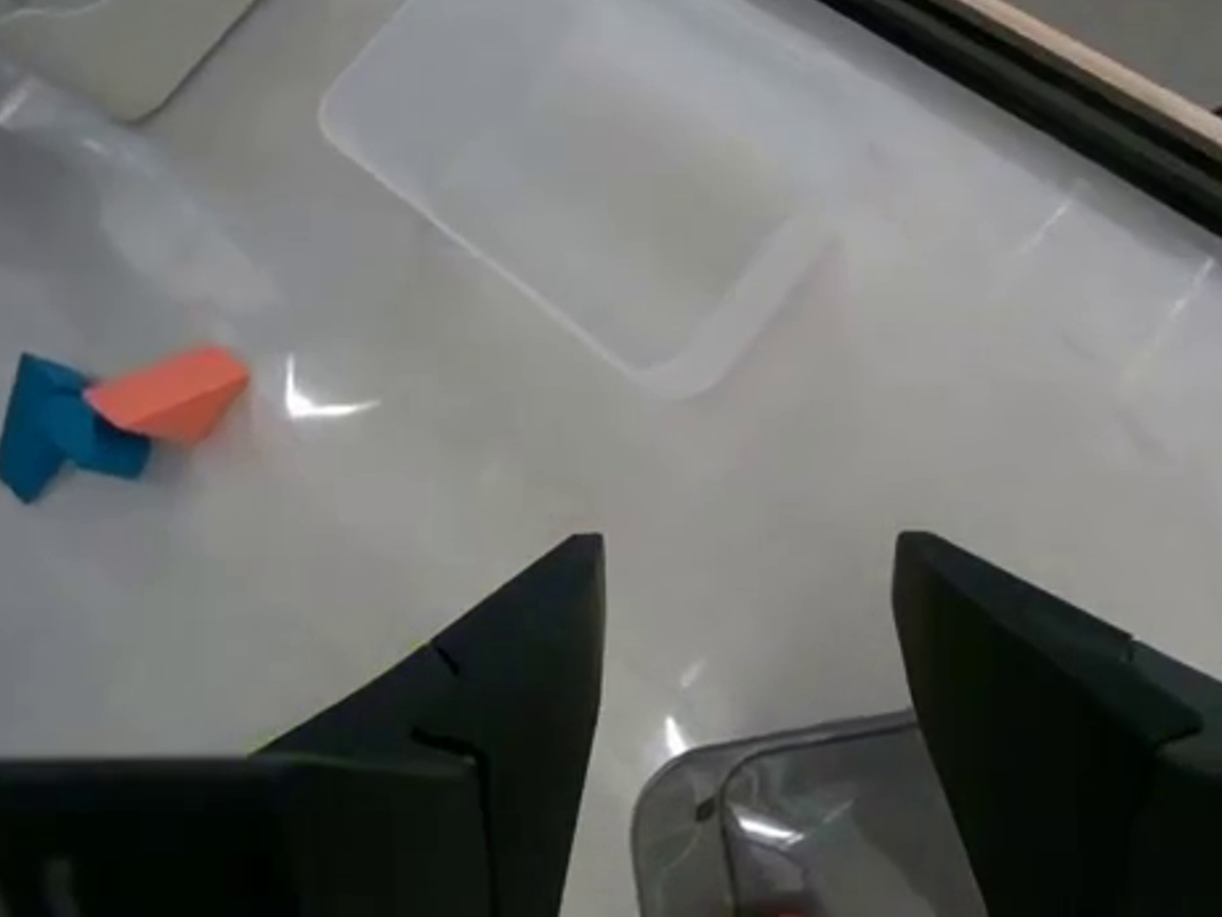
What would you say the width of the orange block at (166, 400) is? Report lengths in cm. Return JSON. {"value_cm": 3.6}
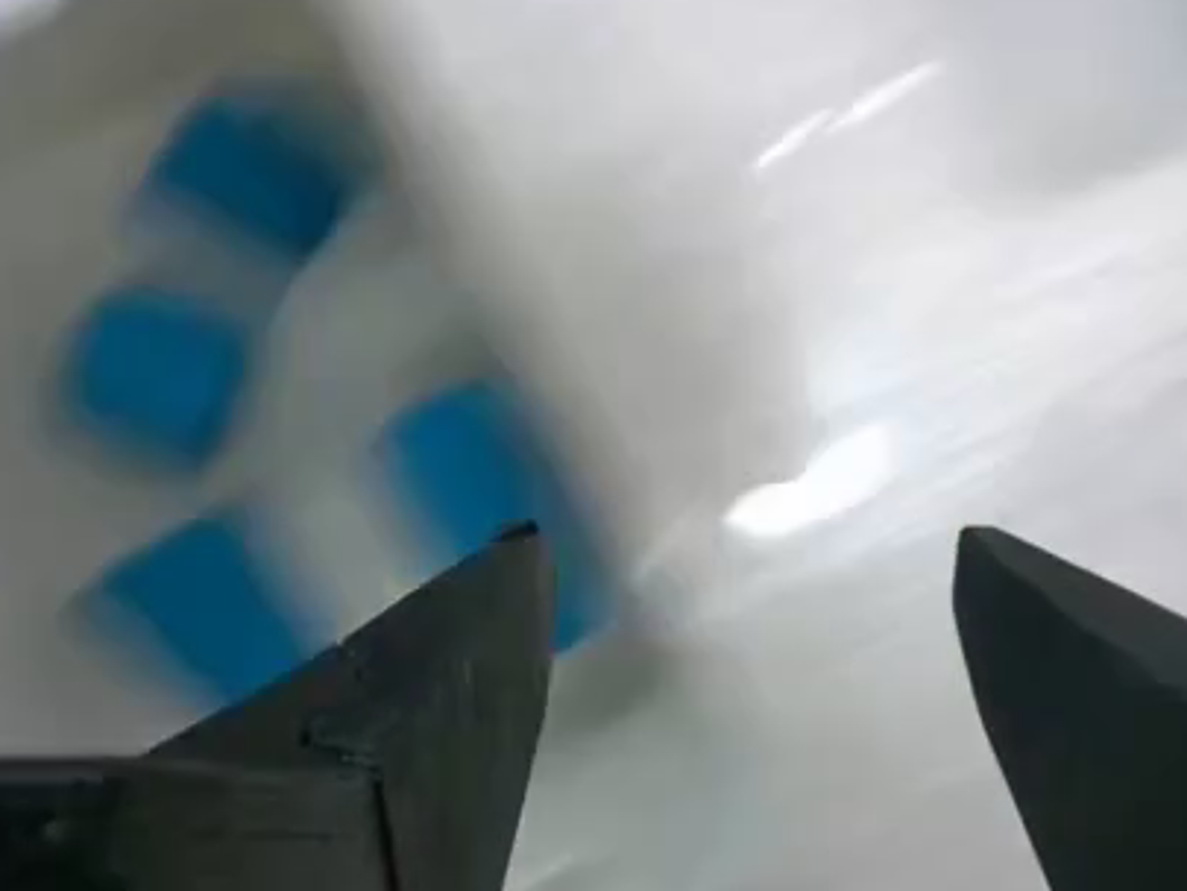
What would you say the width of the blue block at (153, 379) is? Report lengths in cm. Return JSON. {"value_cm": 4.0}
